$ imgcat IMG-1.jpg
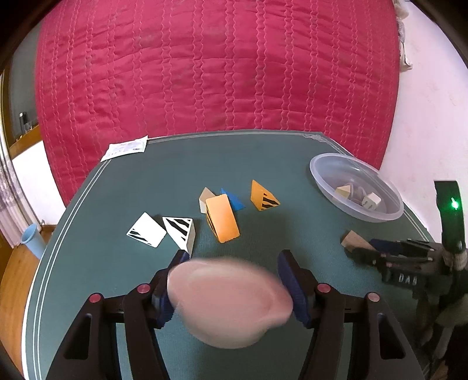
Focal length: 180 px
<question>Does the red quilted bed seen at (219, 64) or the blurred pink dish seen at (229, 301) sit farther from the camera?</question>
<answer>the red quilted bed</answer>
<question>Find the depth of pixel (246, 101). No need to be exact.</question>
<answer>around 21 inches</answer>
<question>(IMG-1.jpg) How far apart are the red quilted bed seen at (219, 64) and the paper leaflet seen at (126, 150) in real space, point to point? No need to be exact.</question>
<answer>around 15 inches</answer>
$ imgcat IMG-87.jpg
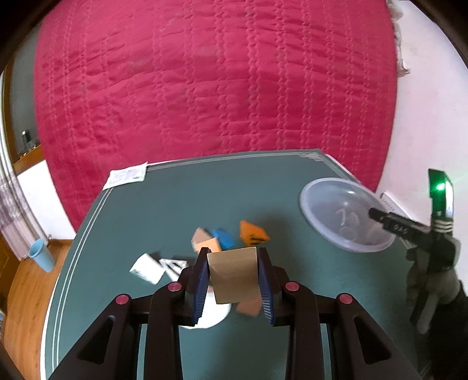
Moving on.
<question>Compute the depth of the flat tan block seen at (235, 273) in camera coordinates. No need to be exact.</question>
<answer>around 4 inches</answer>
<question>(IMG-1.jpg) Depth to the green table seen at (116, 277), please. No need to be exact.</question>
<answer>around 7 inches</answer>
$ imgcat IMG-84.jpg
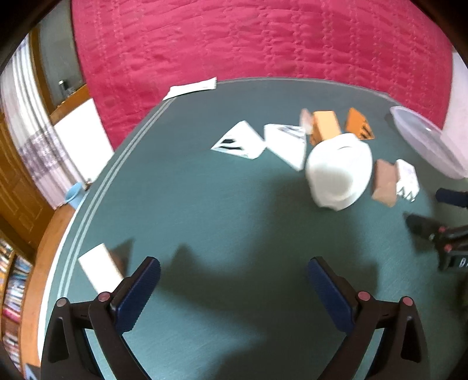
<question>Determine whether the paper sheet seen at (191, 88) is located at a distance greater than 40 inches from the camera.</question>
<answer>no</answer>
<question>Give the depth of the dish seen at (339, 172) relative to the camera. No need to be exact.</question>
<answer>around 5 inches</answer>
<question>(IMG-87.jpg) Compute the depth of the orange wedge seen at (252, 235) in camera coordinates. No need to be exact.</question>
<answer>around 11 inches</answer>
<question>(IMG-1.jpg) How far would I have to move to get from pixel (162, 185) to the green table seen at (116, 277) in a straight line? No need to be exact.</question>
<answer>around 8 inches</answer>
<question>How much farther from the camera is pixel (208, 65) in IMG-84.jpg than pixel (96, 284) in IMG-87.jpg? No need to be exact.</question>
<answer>9 inches</answer>
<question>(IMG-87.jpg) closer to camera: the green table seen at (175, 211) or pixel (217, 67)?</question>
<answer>the green table seen at (175, 211)</answer>
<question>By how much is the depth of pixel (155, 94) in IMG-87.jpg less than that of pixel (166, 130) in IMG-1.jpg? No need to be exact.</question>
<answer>3 inches</answer>
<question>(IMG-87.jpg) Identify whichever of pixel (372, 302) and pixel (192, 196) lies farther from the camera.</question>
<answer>pixel (192, 196)</answer>
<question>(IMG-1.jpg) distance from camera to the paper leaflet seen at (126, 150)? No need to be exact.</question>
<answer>around 17 inches</answer>
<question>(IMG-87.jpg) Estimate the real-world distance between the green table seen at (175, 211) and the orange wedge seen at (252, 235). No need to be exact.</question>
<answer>around 7 inches</answer>
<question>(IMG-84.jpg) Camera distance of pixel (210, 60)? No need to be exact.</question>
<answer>around 17 inches</answer>
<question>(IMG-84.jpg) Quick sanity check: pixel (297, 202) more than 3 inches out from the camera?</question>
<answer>yes</answer>
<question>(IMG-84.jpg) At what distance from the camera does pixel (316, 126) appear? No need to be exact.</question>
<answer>around 7 inches</answer>
